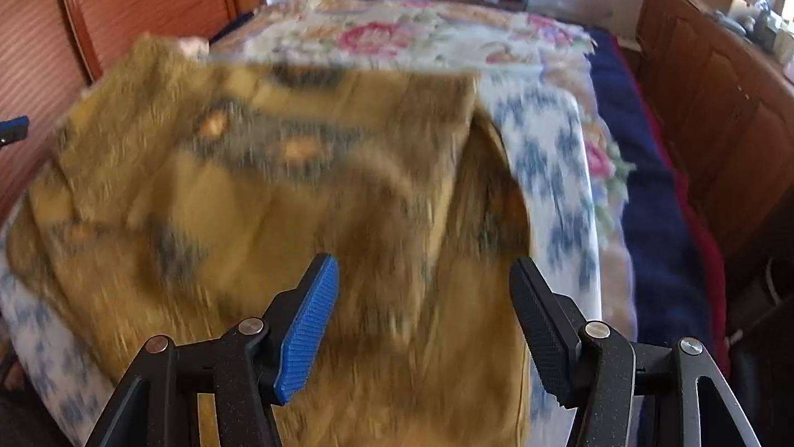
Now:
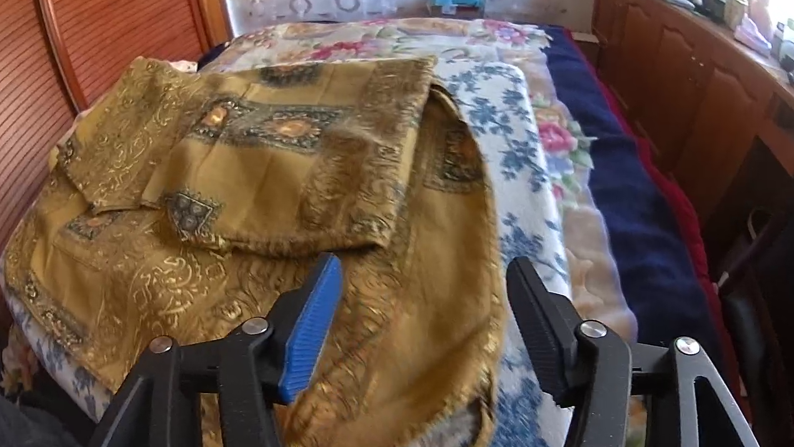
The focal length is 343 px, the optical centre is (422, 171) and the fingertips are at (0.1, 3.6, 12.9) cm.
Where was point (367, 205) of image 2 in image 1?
[386, 287]
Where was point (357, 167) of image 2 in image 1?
[377, 222]
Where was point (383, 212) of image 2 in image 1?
[405, 301]
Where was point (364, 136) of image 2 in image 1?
[388, 177]
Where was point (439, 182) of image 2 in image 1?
[474, 246]
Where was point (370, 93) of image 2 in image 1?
[401, 115]
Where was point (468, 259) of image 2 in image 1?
[497, 354]
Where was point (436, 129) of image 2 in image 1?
[475, 169]
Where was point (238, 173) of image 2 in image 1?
[232, 208]
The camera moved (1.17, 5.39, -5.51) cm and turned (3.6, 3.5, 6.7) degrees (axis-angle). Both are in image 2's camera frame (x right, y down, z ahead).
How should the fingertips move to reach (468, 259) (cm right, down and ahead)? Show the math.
Same point in image 1: (497, 354)
Lens distortion: too large to triangulate
Depth ≈ 20.0 cm
Right of the camera ≈ 2.7 cm
Down from the camera ≈ 5.3 cm
Offset = (right, down, depth) − fingertips = (2.7, 5.3, 20.0) − (0.1, 3.6, 12.9) = (2.6, 1.7, 7.1) cm
Between the fingers? no
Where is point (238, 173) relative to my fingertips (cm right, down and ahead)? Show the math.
Same point in image 1: (232, 208)
Lens distortion: too large to triangulate
Depth ≈ 24.8 cm
Right of the camera ≈ -14.8 cm
Down from the camera ≈ 0.1 cm
Offset = (right, down, depth) − fingertips = (-14.8, 0.1, 24.8) − (0.1, 3.6, 12.9) = (-14.9, -3.5, 11.9) cm
Between the fingers? no
